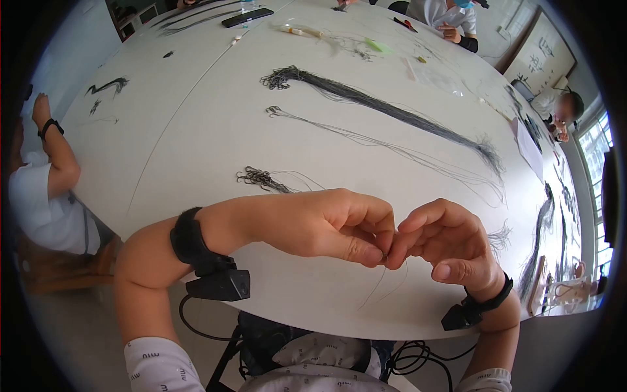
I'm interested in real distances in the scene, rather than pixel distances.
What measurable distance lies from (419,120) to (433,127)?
3.2 centimetres

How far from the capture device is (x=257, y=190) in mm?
252

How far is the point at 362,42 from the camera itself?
1.237 feet

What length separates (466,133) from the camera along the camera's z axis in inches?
12.65

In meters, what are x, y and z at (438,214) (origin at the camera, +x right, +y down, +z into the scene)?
(0.095, 0.014, 0.130)

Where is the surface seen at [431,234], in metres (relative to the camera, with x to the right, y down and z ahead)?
(0.102, 0.032, 0.147)

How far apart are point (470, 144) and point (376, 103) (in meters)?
0.22

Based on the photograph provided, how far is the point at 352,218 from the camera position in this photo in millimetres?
149

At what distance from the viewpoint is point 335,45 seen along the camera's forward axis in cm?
36.1

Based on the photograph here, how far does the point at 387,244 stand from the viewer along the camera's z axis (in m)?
0.15

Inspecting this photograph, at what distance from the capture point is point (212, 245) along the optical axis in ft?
0.49

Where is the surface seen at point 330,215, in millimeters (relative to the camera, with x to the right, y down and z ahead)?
(13, 13, 140)

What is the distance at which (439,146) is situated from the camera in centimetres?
29.6

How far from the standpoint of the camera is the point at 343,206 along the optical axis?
141mm
